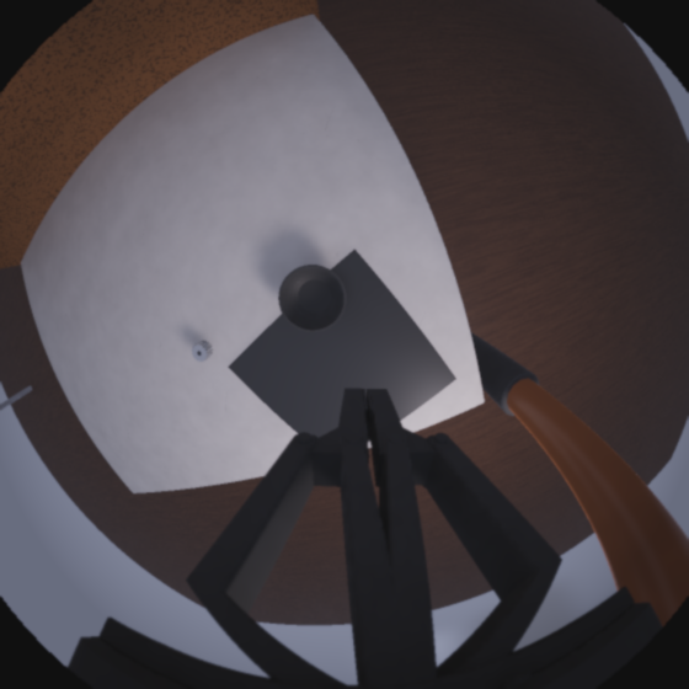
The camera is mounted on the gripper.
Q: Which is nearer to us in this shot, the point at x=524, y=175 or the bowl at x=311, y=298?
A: bowl at x=311, y=298
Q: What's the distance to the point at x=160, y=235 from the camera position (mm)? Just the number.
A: 341
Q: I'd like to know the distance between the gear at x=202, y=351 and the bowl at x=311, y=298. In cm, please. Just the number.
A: 19.5
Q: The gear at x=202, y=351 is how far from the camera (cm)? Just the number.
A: 37.9
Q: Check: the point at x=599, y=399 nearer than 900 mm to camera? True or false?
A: False.
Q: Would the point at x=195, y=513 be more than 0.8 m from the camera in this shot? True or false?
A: True.
